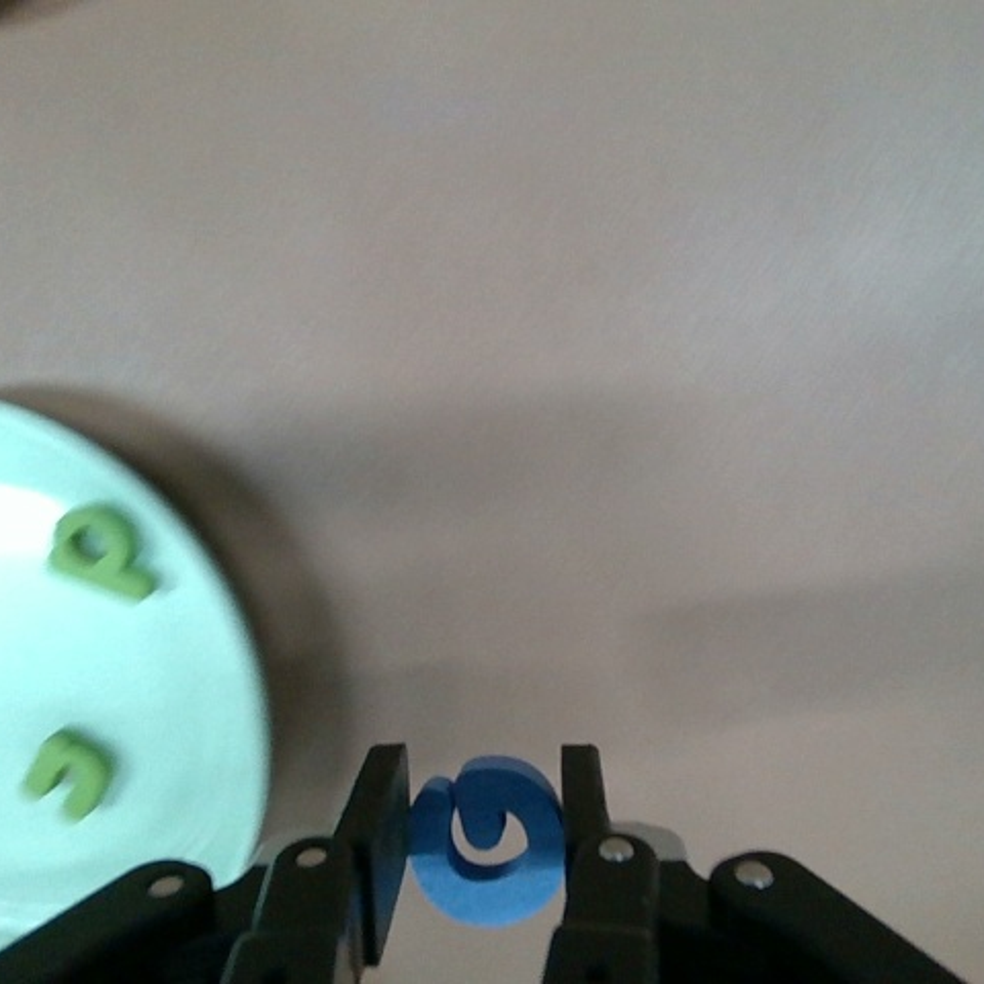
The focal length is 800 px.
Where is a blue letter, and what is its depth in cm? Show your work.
Position in the image: (484, 841)
Edges: (486, 757), (486, 925)
Span in the image = 925 − 757 = 168 px
Actual span ≈ 3.1 cm
Distance from the camera = focal length × actual span ÷ span in the image = 800 × 3.1 ÷ 168 = 14.8 cm
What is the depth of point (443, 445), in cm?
23.7
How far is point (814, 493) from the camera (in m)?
0.229
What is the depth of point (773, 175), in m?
0.218
